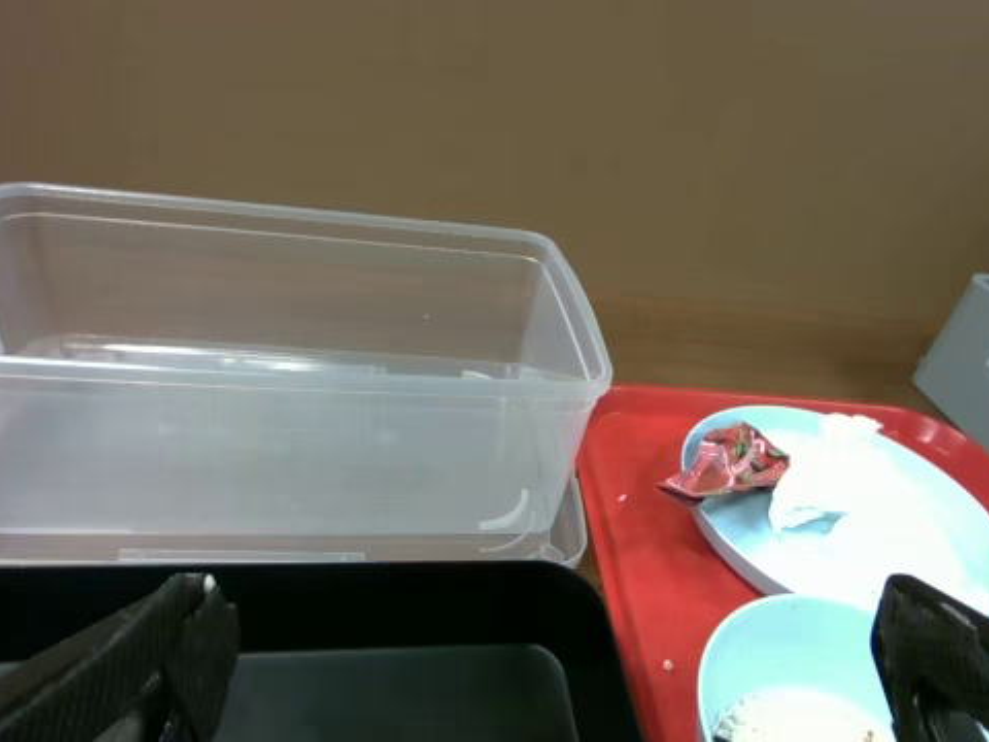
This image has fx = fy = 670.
Q: remaining end effector advance to the red serving tray located at (674, 588) in cm? Leave out the unit.
A: 17.5
Q: What direction, left or right, puts the gripper in line with the black tray located at (396, 650)?
A: left
Q: Is the red serving tray located at (674, 588) on the left or right of the gripper as seen in the photo?
A: right
Q: How far does the hand have to reach forward to get level with the black tray located at (396, 650) in cm? Leave out the unit.
A: 12.3
